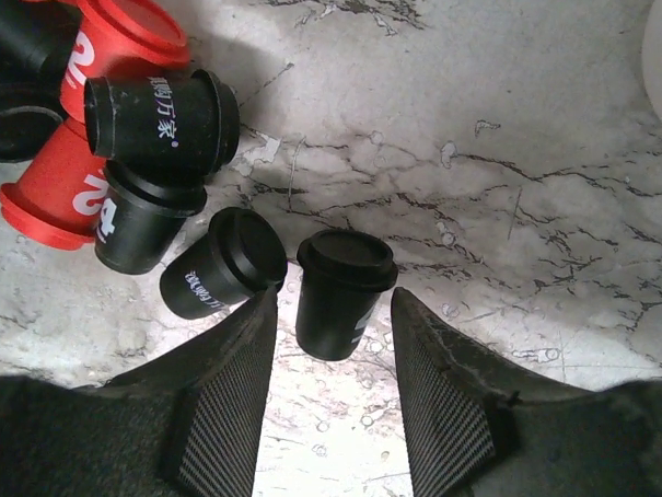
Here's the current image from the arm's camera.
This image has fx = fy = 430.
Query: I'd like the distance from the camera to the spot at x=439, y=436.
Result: Roughly 3.1 in
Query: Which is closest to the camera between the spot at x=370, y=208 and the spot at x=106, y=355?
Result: The spot at x=370, y=208
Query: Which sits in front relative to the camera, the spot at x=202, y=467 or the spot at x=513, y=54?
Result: The spot at x=202, y=467
